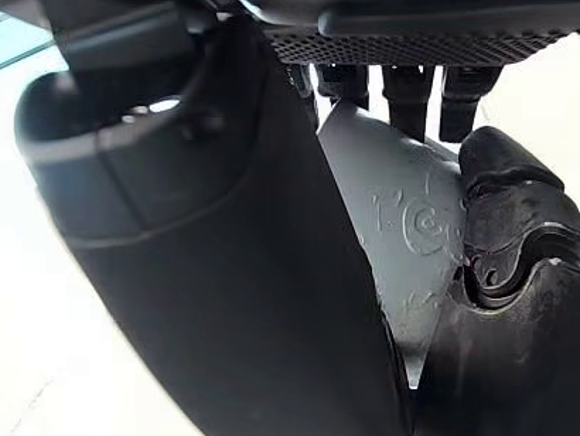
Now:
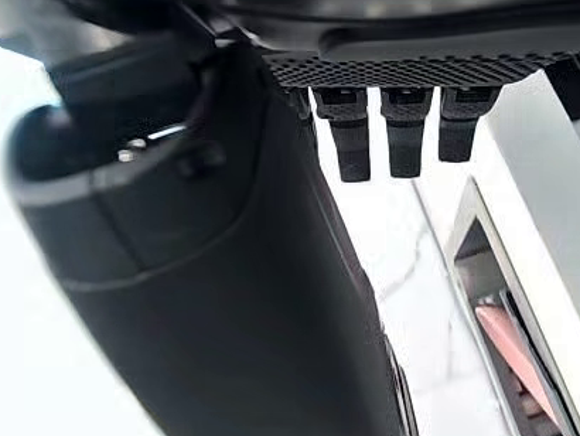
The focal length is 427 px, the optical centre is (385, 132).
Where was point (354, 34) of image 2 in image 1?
on the gripper
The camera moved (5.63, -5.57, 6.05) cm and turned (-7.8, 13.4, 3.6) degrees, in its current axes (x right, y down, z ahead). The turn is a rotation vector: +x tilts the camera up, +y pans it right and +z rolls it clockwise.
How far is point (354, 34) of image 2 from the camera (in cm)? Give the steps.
In image 1: it moves with the camera, so can't triangulate
Depth ≈ 6.2 cm
